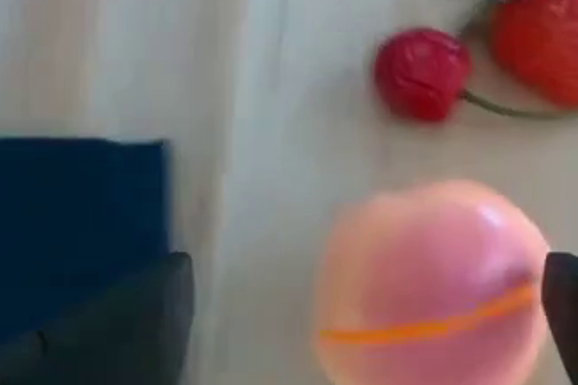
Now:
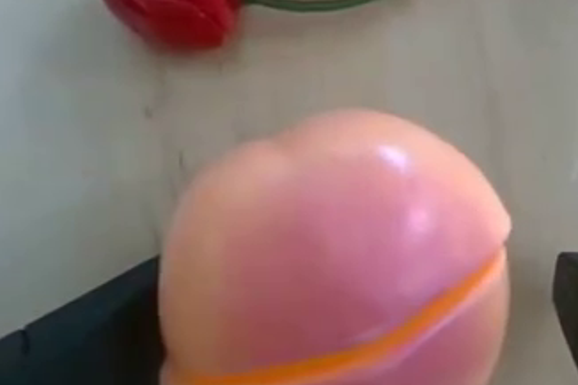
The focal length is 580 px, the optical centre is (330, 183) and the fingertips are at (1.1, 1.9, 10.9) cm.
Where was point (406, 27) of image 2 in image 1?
[572, 141]
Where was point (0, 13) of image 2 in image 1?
[292, 67]
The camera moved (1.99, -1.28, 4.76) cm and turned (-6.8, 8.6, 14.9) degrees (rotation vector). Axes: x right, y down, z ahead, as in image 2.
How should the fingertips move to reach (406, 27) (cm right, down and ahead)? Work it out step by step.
In image 1: (572, 141)
Lens distortion: small
Without the rotation = (572, 141) rotated by (6.8, -8.6, -14.9) degrees = (453, 27)
Disparity in x = 453 − 406 = 47 px
Pixels from centre = 453 − 330 = 123 px
Depth = (focal length × move right − pixels from centre × move ahead) ÷ disparity = (580 × 1.99 − 123 × 4.76) ÷ 47 = (1154.2 − 585.48) ÷ 47 = 568.72 ÷ 47 = 12.1 cm
Right of the camera = (x − centre x) × depth ÷ focal length = (406 − 330) × 12.1 ÷ 580 = 1.6 cm
Down from the camera = (y − centre y) × depth ÷ focal length = (27 − 183) × 12.1 ÷ 580 = -3.3 cm
From the fingertips = (right, down, depth) − fingertips = (1.6, -3.3, 12.1) − (1.1, 1.9, 10.9) = (0.5, -5.2, 1.2) cm
Would closing now pinch that exact spot? no
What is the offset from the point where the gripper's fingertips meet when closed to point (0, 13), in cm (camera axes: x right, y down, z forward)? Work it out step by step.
In image 1: (292, 67)
Lens distortion: small
Without the rotation = (292, 67) rotated by (6.8, -8.6, -14.9) degrees = (162, 16)
Disparity in x = 162 − 0 = 162 px
Pixels from centre = 162 − 330 = -168 px
Depth = (focal length × move right − pixels from centre × move ahead) ÷ disparity = (580 × 1.99 − (-168) × 4.76) ÷ 162 = (1154.2 − (-799.68)) ÷ 162 = 1953.88 ÷ 162 = 12.1 cm
Right of the camera = (x − centre x) × depth ÷ focal length = (0 − 330) × 12.1 ÷ 580 = -6.9 cm
Down from the camera = (y − centre y) × depth ÷ focal length = (13 − 183) × 12.1 ÷ 580 = -3.5 cm
From the fingertips = (right, down, depth) − fingertips = (-6.9, -3.5, 12.1) − (1.1, 1.9, 10.9) = (-8.0, -5.4, 1.2) cm
Would closing now pinch that exact spot? no
